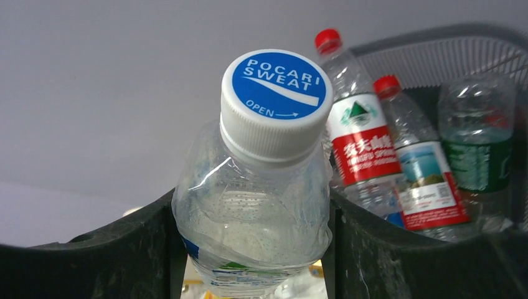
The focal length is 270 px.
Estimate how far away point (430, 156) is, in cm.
28.6
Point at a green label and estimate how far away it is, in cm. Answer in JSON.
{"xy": [479, 161], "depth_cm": 27.0}
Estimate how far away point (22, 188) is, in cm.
77.5
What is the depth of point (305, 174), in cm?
10.2
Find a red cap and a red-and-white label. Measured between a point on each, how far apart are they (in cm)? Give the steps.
Red cap: pixel (387, 87), depth ~ 34.3 cm
Red-and-white label: pixel (365, 156), depth ~ 26.9 cm
Difference in the image plane ~ 10.3 cm
Depth difference = 34.3 - 26.9 = 7.4 cm
Straight-line distance = sqrt(difference in the image plane**2 + depth difference**2) = sqrt(10.3**2 + 7.4**2) = 12.7 cm
